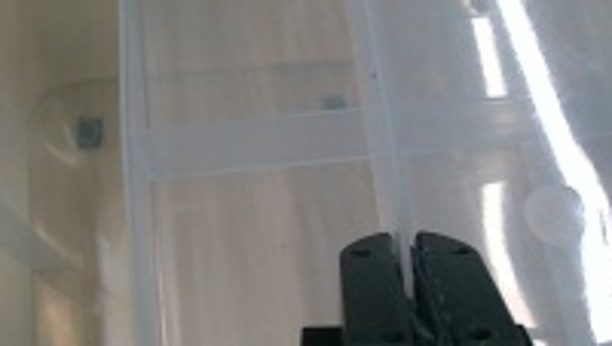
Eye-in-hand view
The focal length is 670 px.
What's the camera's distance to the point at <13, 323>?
29.0 cm

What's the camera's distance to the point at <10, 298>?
29.4 cm

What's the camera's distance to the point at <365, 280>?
9.4 cm

